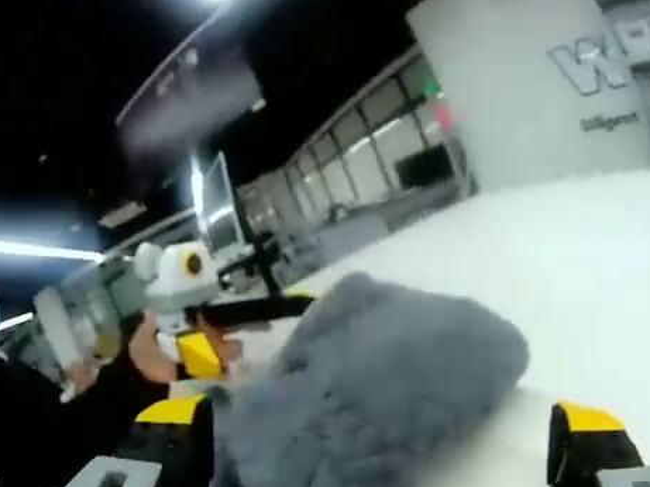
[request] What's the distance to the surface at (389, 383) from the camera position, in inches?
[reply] 4.9
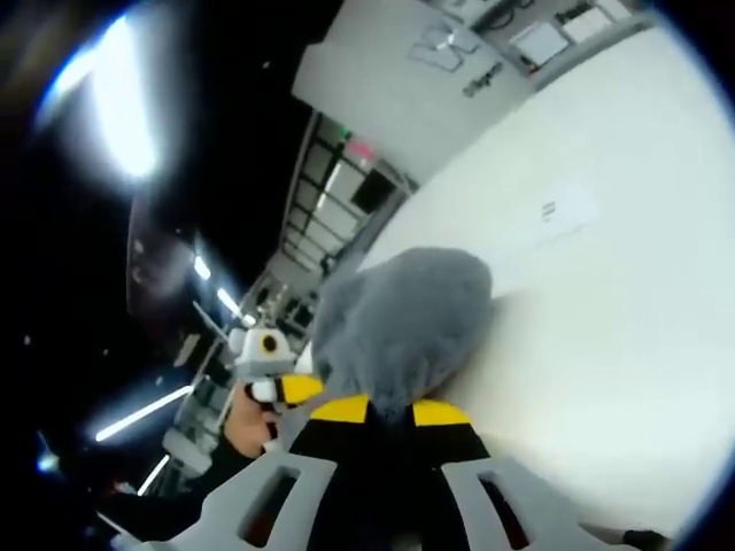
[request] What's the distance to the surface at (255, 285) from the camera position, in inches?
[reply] 212.8
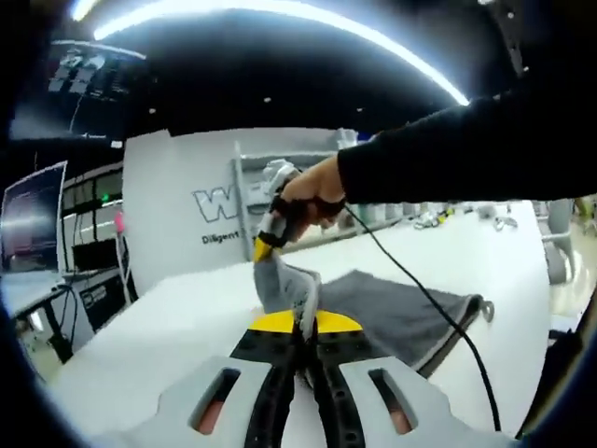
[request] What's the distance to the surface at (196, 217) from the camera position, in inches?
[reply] 96.7
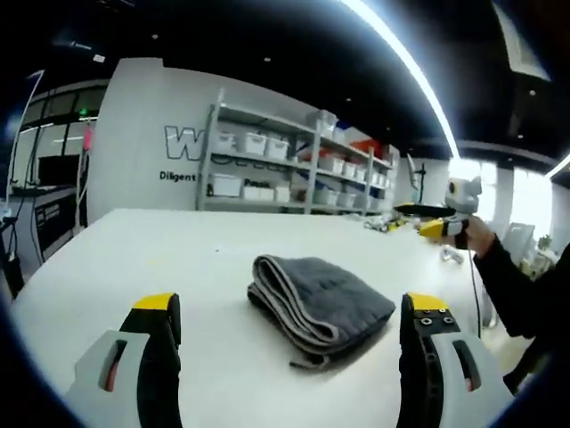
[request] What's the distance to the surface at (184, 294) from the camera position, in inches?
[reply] 10.2
